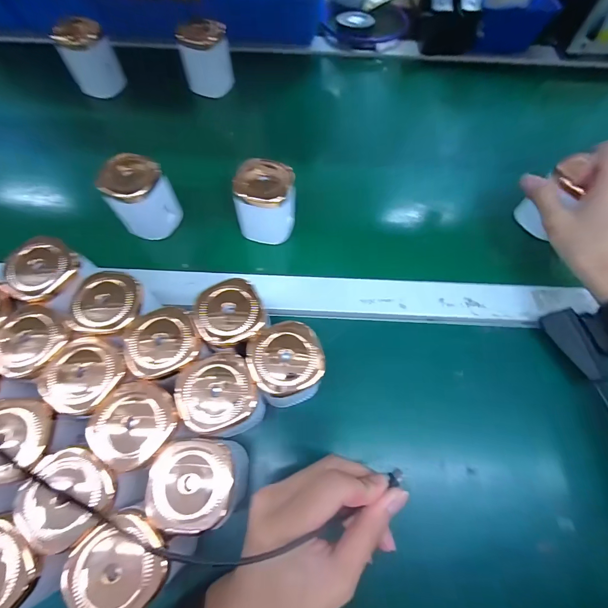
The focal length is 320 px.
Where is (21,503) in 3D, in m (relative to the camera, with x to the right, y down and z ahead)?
(-0.175, 0.123, 0.199)

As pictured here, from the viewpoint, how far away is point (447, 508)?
27.8 cm

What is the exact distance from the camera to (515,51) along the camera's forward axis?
507 millimetres

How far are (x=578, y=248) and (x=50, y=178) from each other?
1082mm

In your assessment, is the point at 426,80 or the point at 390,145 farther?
the point at 390,145

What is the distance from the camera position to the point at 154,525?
0.201 metres

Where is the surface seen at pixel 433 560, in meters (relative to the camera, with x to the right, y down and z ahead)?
(0.102, 0.202, 0.262)

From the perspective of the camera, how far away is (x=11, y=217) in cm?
75.3

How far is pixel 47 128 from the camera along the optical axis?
2.581ft

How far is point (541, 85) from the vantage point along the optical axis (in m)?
0.545

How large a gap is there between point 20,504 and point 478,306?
40.4 centimetres

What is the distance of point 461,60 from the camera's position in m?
0.552

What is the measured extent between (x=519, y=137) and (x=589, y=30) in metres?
0.172

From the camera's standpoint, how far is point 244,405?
0.231 m

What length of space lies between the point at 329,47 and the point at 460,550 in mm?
663

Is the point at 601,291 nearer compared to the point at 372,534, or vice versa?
the point at 372,534

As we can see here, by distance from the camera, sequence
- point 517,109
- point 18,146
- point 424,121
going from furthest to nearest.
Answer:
1. point 18,146
2. point 424,121
3. point 517,109

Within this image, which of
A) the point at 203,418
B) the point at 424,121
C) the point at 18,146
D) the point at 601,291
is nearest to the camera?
the point at 203,418

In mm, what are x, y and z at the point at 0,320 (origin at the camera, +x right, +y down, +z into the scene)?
(-235, 13, 246)

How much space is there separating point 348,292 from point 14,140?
91.0 centimetres

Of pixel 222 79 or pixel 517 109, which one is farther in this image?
pixel 517 109

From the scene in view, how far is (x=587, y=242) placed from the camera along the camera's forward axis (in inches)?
11.50

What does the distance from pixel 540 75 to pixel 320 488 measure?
2.307ft
